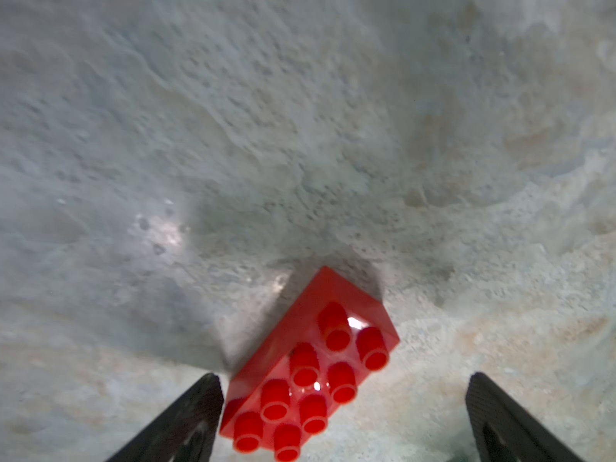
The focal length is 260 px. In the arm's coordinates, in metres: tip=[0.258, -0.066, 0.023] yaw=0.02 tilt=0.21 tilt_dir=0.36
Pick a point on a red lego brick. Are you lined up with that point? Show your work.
Red lego brick: at (310, 367)
Where the gripper would land: (344, 382)
Offset right in the picture ≈ -0.012 m
Offset up in the picture ≈ 0.019 m
Picture right, in the arm's axes = (cos(yaw), sin(yaw)) = (cos(0.02), sin(0.02)) = (1.000, 0.020)
Picture up, in the arm's axes = (-sin(yaw), cos(yaw)) = (-0.020, 1.000)
Move = offset right * picture right + offset up * picture up = -0.012 * (1.000, 0.020) + 0.019 * (-0.020, 1.000) = (-0.012, 0.019) m
New position = tip + move = (0.258, -0.066) + (-0.012, 0.019) = (0.246, -0.047) m
Distance to move = sqrt((-0.012)^2 + 0.019^2) = 0.022 m
Lined up (within 0.02 m)? 0.022 >= 0.02, so no
